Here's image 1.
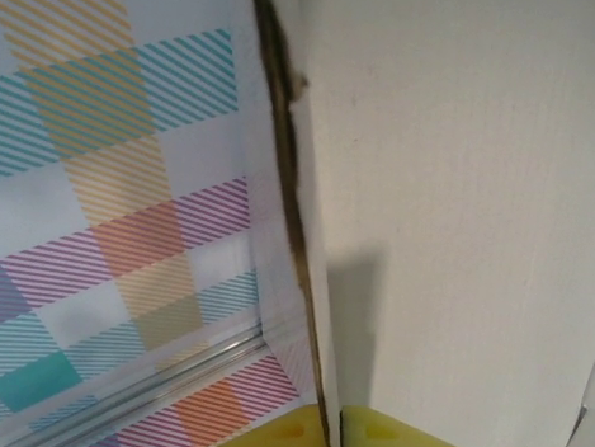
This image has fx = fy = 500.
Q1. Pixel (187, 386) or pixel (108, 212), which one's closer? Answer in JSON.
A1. {"estimate": "pixel (108, 212)"}

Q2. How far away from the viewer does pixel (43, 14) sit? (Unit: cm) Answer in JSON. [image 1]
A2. {"estimate_cm": 37.6}

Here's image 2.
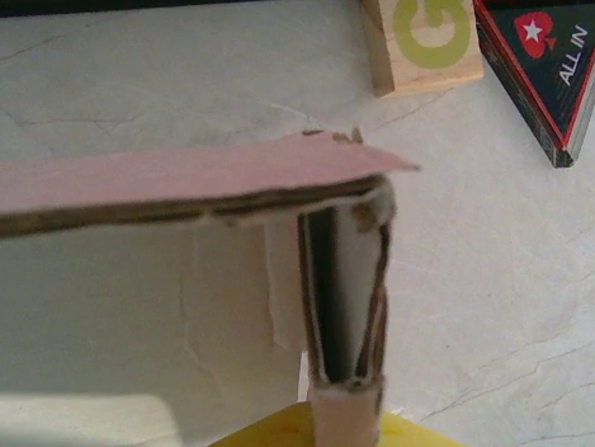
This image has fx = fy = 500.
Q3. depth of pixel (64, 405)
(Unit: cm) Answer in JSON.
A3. {"estimate_cm": 13.3}

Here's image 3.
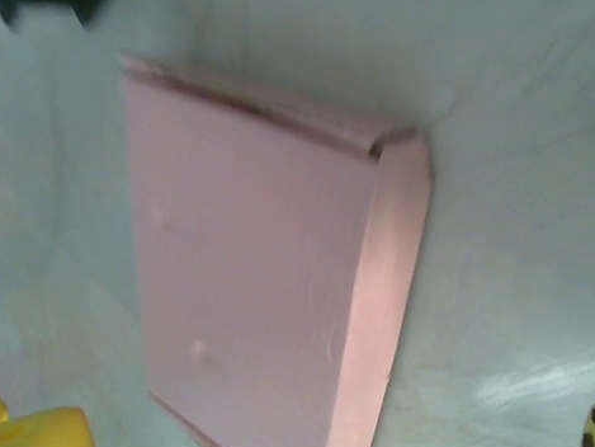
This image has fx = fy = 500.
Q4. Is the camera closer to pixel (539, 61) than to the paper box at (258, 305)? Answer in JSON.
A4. {"estimate": true}

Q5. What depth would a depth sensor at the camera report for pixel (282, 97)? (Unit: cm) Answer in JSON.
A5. {"estimate_cm": 21.5}

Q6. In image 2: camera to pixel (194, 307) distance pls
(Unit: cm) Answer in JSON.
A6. {"estimate_cm": 13.6}

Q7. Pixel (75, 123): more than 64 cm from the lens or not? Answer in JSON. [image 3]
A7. {"estimate": false}

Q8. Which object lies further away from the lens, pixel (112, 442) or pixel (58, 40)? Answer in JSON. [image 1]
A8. {"estimate": "pixel (112, 442)"}

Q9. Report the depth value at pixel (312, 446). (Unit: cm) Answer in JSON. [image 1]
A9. {"estimate_cm": 7.5}

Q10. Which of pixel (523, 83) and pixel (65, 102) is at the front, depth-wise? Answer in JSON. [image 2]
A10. {"estimate": "pixel (65, 102)"}

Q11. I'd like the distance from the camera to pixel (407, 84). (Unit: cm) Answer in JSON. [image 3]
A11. {"estimate_cm": 17.7}

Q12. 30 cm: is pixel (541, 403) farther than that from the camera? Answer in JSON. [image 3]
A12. {"estimate": false}

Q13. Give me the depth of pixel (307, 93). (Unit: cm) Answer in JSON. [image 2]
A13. {"estimate_cm": 14.8}

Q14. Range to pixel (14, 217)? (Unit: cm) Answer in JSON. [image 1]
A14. {"estimate_cm": 47.2}

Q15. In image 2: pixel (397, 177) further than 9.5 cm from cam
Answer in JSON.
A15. {"estimate": true}

